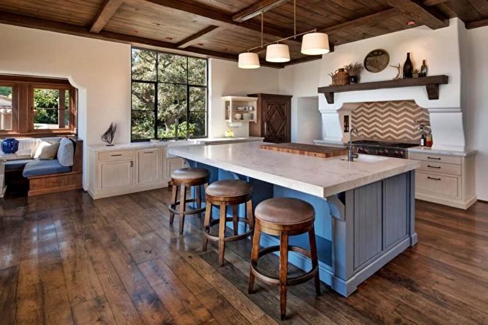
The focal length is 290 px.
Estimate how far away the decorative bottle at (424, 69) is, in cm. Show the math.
Endpoints: (425, 59), (422, 76)
Real size ≈ 26.2 cm
Size in the image = √((425 − 422)² + (76 − 59)²) = 17 px
Distance from the camera = focal length × real size ÷ size in the image = 290 × 26.2 ÷ 17 = 446.9 cm
